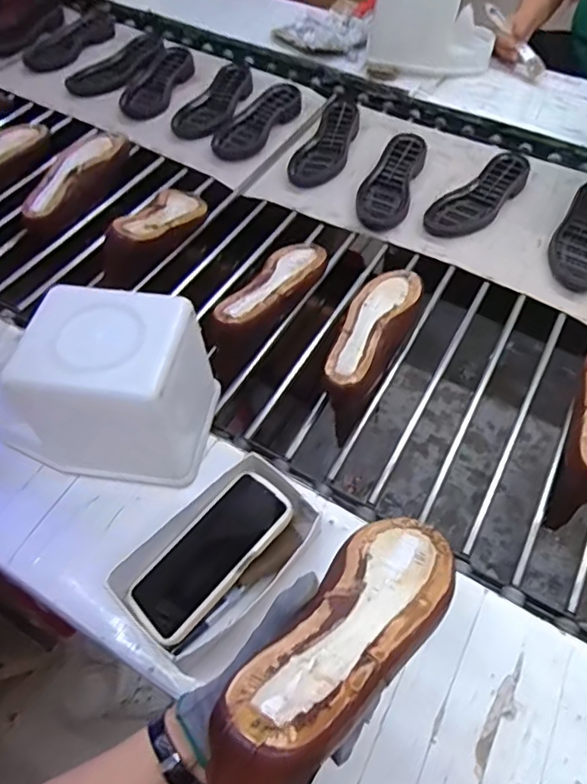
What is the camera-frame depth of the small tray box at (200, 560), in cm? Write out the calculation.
Edge pixels: (141, 627), (291, 485)
True size across the view ≈ 20.2 cm
Size in the image = √((291 - 141)² + (627 - 485)²) = 207 px
Focal length ≈ 570 px
Distance from the camera = focal length × true size / size in the image = 570 × 20.2 / 207 = 55.6 cm
